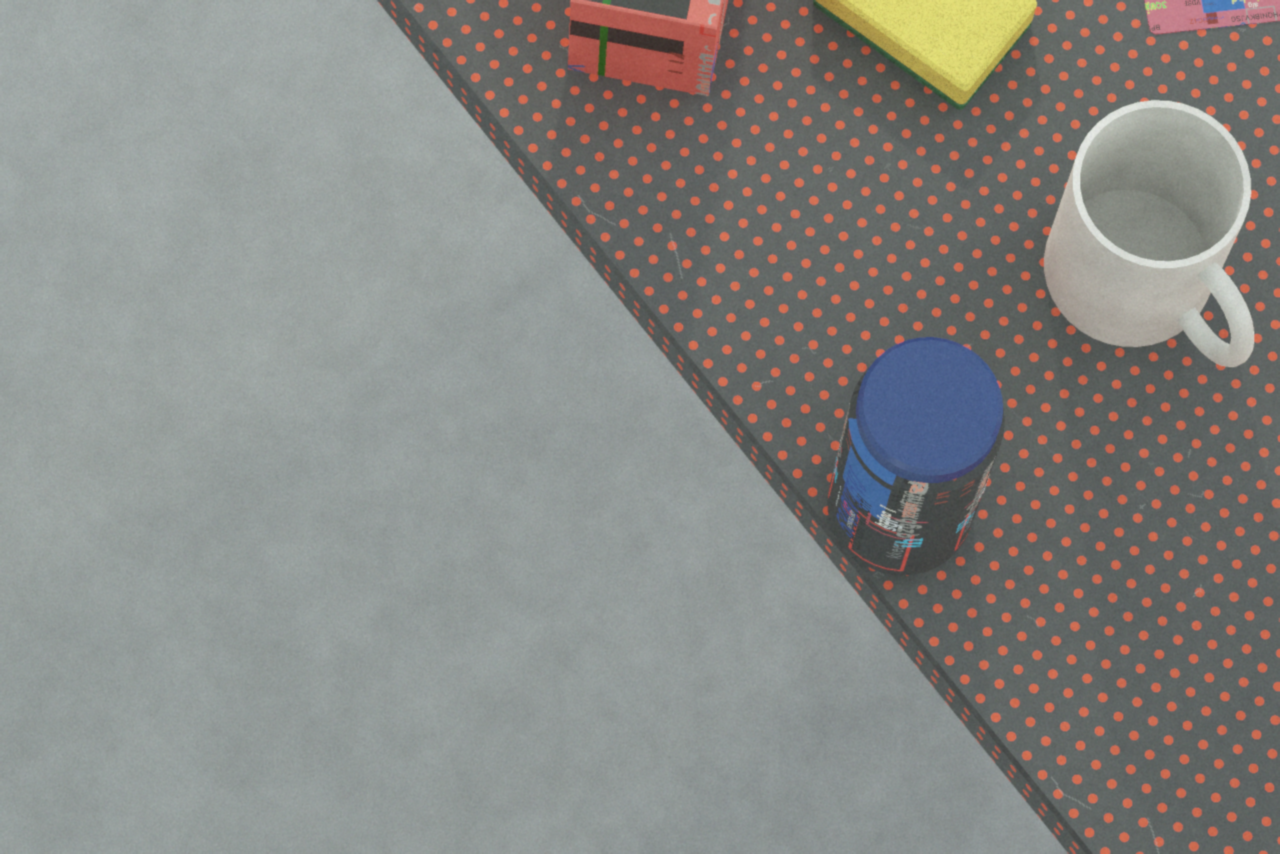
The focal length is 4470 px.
If I drew a straight line from the mug @ (1154, 212) to the jar @ (915, 455), how long would it be (centimeters)? No need to be exact. Say it as you would aloud.
Twenty-five centimetres.
At what distance from the camera does the jar @ (915, 455) appear (centimeters)? No need to be exact. Say it as you would aloud.
One hundred eighty-two centimetres.
Range to the mug @ (1154, 212) (centimeters)? No need to be exact. Say it as you would aloud.
Two hundred two centimetres.
What's the distance between point (9, 609) and point (1228, 357) (centimeters)? No need to be exact. Say it as you would aloud.
One hundred nineteen centimetres.
Quick one: depth of point (9, 609) (centimeters)? No need to be exact. Say it as you would aloud.
Two hundred ninety-two centimetres.
